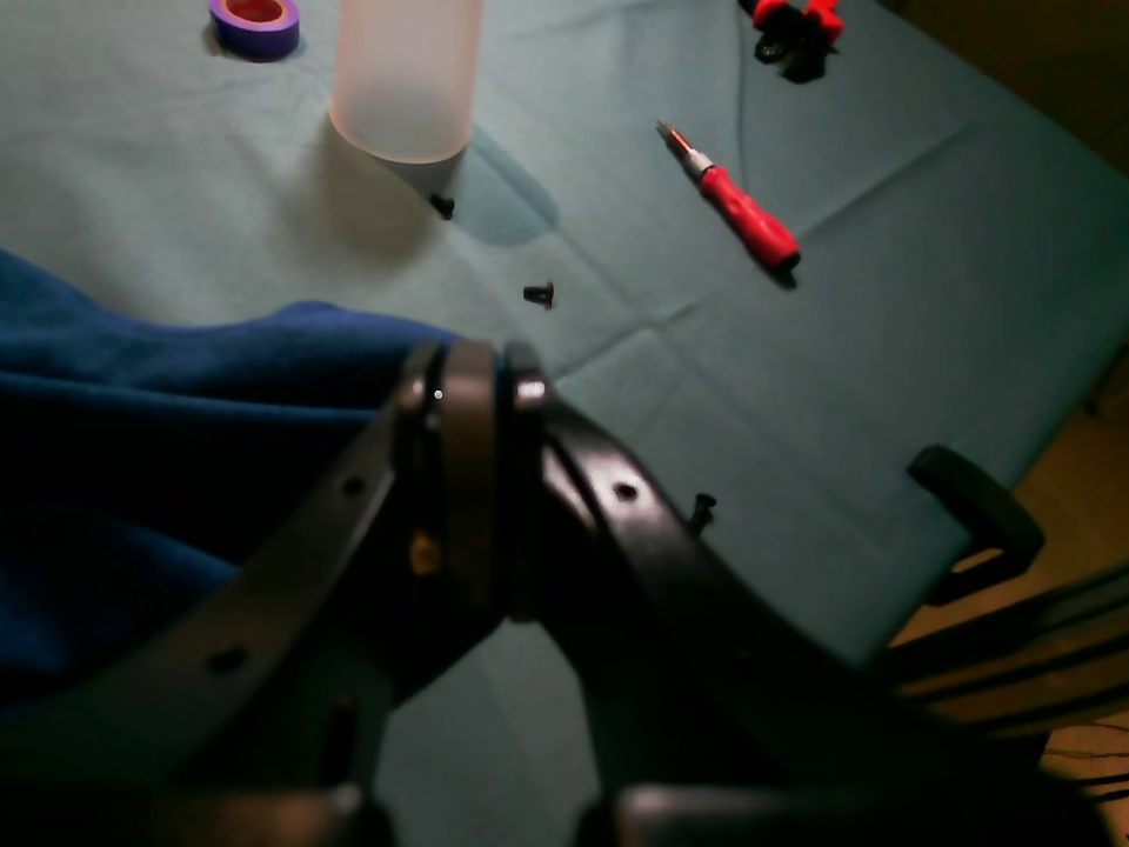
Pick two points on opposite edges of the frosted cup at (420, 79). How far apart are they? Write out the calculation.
Physical size ≈ 7.4 cm
Edge pixels: (336, 72), (474, 84)
Size in pixels = √((474 - 336)² + (84 - 72)²) = 139 px
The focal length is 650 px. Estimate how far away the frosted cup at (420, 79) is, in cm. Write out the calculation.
Depth = focal length · physical size / size in pixels = 650 · 7.4 / 139 = 34.6 cm
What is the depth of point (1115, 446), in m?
1.32
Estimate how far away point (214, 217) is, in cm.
30.3
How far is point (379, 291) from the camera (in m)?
0.30
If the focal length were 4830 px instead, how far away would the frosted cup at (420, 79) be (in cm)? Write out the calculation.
Depth = focal length · physical size / size in pixels = 4830 · 7.4 / 139 = 257.1 cm
